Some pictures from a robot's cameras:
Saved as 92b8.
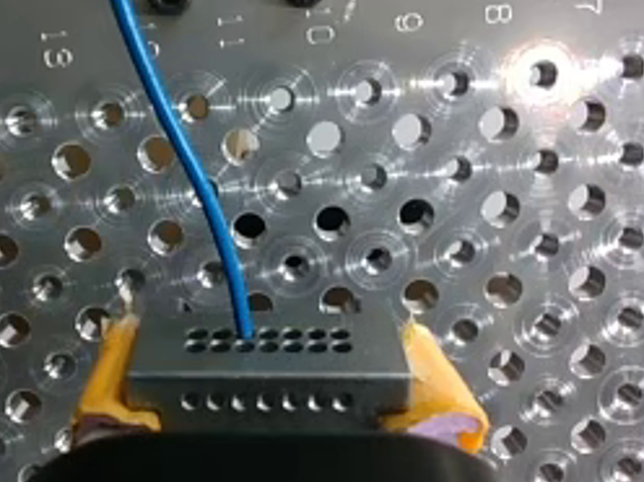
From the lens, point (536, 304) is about 19.6 centimetres away.
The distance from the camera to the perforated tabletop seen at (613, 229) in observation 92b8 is 19.4 centimetres.
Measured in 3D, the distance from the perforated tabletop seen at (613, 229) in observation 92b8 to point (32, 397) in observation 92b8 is 14.9 centimetres.
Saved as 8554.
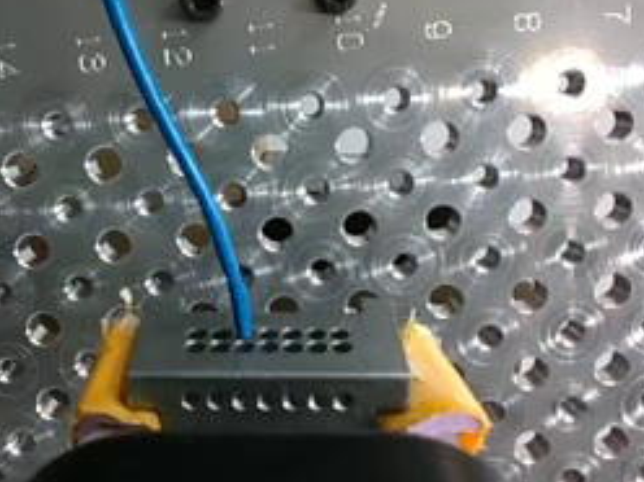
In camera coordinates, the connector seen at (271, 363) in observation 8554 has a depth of 10.9 centimetres.
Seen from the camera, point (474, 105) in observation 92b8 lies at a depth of 18.5 centimetres.
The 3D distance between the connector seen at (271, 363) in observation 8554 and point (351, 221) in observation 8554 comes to 9.0 centimetres.
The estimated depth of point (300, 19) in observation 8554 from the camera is 17.9 centimetres.
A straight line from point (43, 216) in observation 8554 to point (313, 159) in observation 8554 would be 6.7 centimetres long.
